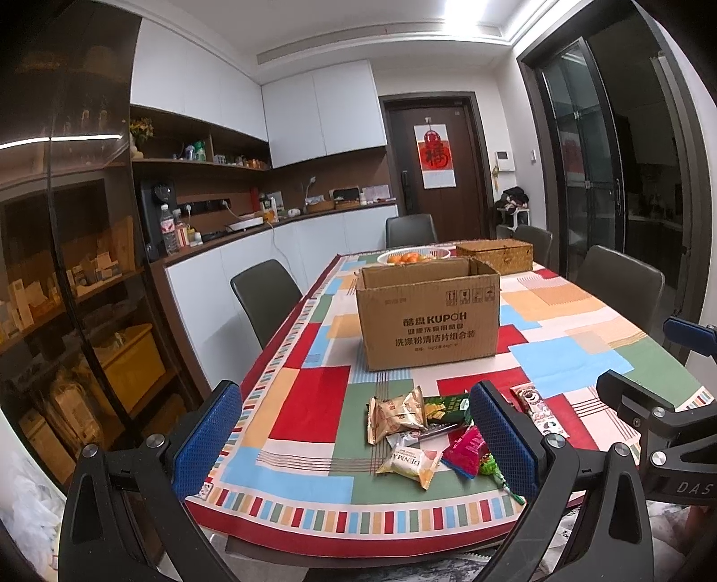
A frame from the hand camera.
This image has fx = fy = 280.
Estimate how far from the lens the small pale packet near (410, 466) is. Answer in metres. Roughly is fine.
0.25m
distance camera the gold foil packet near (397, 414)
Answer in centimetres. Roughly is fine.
32cm
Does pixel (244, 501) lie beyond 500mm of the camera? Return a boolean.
false
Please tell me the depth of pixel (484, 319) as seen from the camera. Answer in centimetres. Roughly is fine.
41cm
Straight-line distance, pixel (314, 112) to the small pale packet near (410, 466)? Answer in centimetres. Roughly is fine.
251cm
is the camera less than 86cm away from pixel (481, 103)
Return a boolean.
false
